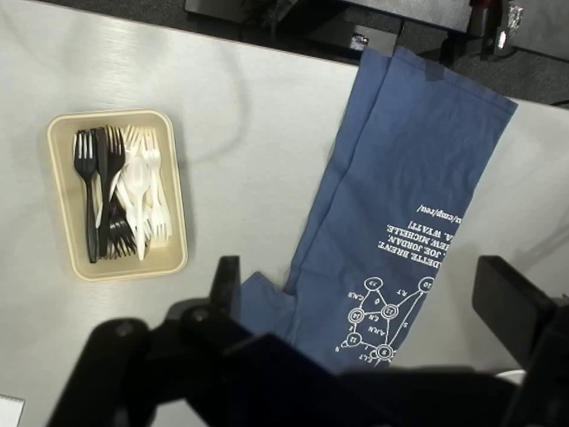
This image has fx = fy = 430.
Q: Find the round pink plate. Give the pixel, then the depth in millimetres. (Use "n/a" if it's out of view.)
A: n/a
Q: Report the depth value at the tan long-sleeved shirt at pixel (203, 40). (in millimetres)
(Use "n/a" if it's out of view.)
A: n/a
